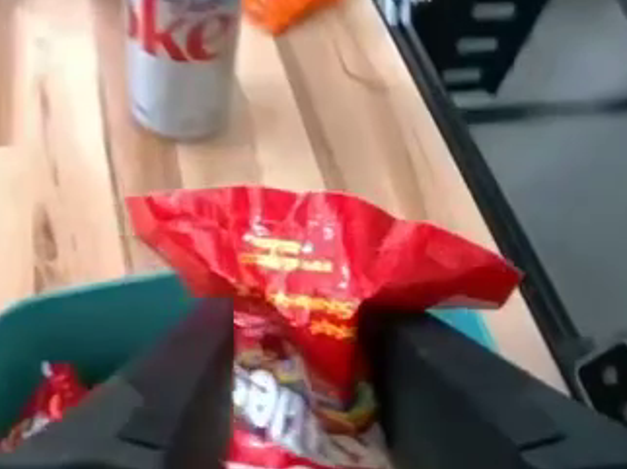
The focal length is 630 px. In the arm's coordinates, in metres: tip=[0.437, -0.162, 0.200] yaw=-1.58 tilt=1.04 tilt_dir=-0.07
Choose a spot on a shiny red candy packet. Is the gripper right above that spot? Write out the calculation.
Shiny red candy packet: at (312, 279)
Spot straight below the gripper: (311, 327)
Offset right in the picture ≈ -0.002 m
Offset up in the picture ≈ 0.000 m
Picture right, in the arm's axes = (cos(yaw), sin(yaw)) = (cos(-1.58), sin(-1.58)) = (-0.009, -1.000)
Picture up, in the arm's axes = (-sin(yaw), cos(yaw)) = (1.000, -0.009)
Move = offset right * picture right + offset up * picture up = -0.002 * (-0.009, -1.000) + 0.000 * (1.000, -0.009) = (0.000, 0.002) m
Target = tip + move = (0.437, -0.162) + (0.000, 0.002) = (0.437, -0.160) m
Length of the move = sqrt(0.000^2 + 0.002^2) = 0.002 m
Lined up (within 0.02 m)? 0.002 < 0.02, so yes
